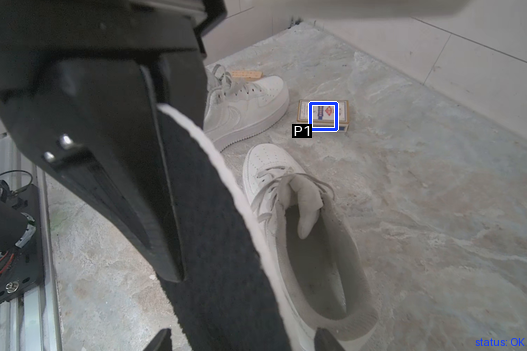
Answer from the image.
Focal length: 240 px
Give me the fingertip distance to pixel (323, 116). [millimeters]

416 mm

